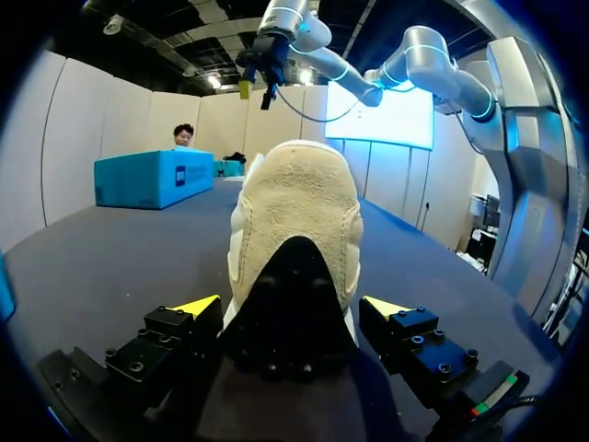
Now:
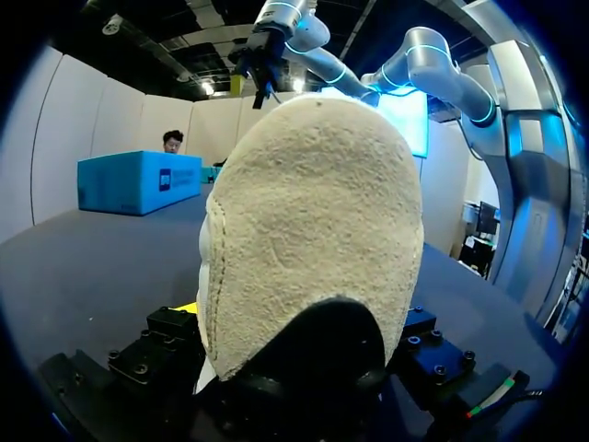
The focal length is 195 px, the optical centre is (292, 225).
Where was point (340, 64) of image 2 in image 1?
[342, 63]
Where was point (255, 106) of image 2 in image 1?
[263, 107]
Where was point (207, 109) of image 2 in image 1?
[215, 103]
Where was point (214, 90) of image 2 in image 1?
[221, 84]
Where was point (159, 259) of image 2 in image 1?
[183, 246]
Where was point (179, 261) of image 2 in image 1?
[201, 247]
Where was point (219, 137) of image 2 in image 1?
[228, 131]
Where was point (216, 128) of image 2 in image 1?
[225, 122]
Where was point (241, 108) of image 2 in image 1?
[249, 101]
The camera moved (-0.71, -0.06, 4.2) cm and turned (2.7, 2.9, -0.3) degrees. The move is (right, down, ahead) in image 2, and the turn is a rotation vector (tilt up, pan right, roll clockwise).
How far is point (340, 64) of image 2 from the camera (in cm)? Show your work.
In image 1: (342, 63)
Lens distortion: too large to triangulate
Estimated depth ≈ 46.4 cm
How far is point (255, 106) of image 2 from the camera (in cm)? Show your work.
In image 1: (263, 107)
Lens distortion: too large to triangulate
Estimated depth ≈ 36.1 cm
